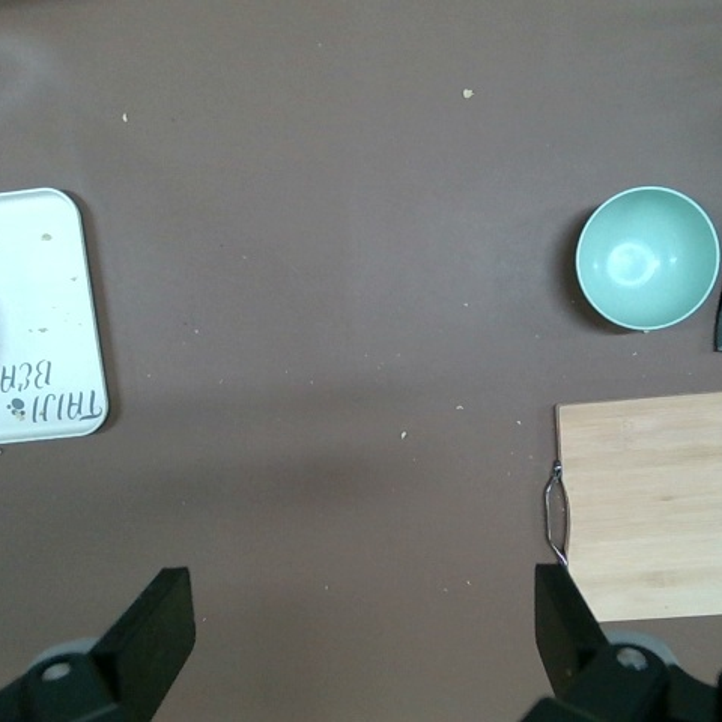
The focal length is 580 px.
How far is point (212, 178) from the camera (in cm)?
61.0
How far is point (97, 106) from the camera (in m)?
0.609
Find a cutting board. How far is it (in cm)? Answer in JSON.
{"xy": [686, 510], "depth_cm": 60.4}
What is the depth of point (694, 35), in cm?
57.6
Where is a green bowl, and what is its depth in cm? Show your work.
Location: (649, 254)
Edge pixels: (597, 309), (699, 207)
Apparent size = √((699 − 597)² + (309 − 207)²) = 144 px
Real size ≈ 13.1 cm
Depth = focal length × real size / apparent size = 580 × 13.1 / 144 = 52.8 cm
